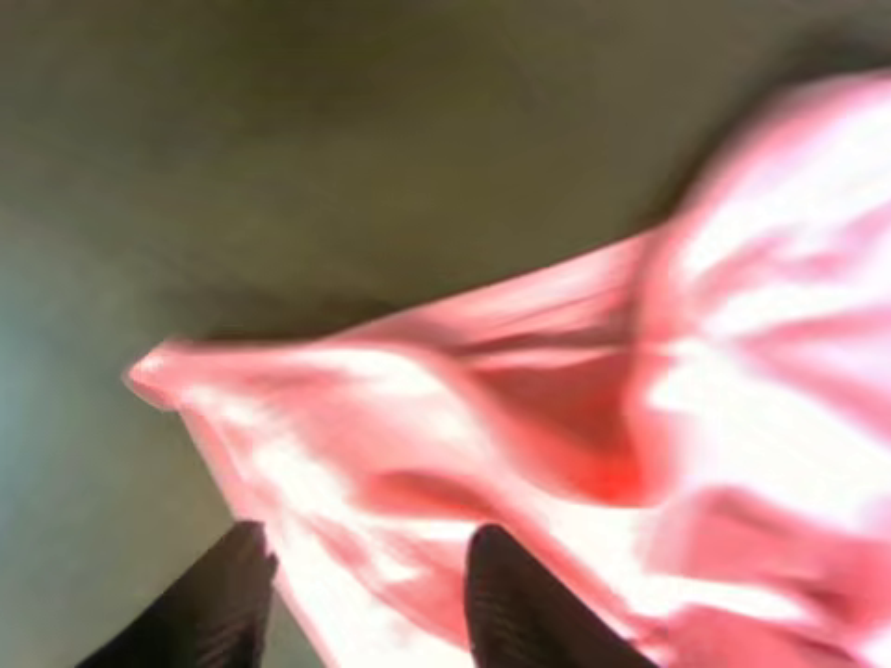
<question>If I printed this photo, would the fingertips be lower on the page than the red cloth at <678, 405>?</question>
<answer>Yes</answer>
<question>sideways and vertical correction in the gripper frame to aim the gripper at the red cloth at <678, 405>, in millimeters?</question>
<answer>Right: 111 mm / down: 42 mm</answer>
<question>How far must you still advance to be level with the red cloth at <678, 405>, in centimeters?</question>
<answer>Approx. 11.3 cm</answer>
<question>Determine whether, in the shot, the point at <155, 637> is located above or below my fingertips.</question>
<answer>Below</answer>
